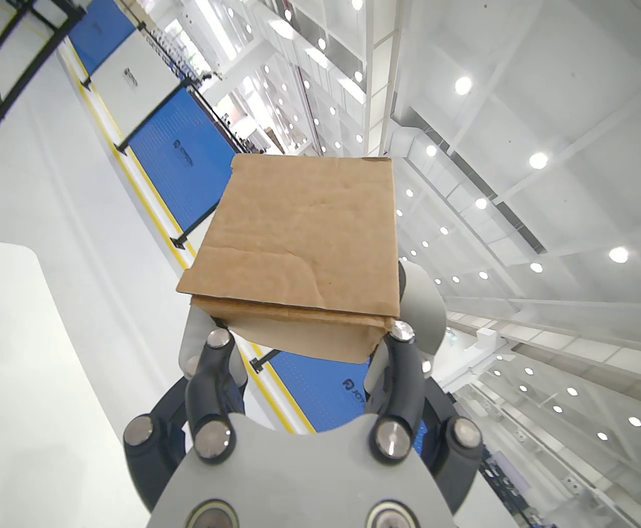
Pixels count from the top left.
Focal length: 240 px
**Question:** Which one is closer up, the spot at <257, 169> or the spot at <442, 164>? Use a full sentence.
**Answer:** Between the spot at <257, 169> and the spot at <442, 164>, the lens is nearest to the spot at <257, 169>.

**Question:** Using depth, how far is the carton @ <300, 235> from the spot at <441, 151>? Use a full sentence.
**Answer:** The direct distance between the carton @ <300, 235> and the spot at <441, 151> works out to 4.16 m.

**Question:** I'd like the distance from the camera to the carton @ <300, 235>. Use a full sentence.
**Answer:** From the lens, the carton @ <300, 235> is about 0.10 m away.

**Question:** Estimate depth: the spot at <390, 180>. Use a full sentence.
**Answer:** From the viewpoint of this photo, the spot at <390, 180> is 0.11 m away.

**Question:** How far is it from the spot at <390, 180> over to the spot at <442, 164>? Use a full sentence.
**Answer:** Going straight from the spot at <390, 180> to the spot at <442, 164> covers 4.19 m.

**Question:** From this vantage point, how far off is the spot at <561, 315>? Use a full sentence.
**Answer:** From the lens, the spot at <561, 315> is about 3.45 m away.

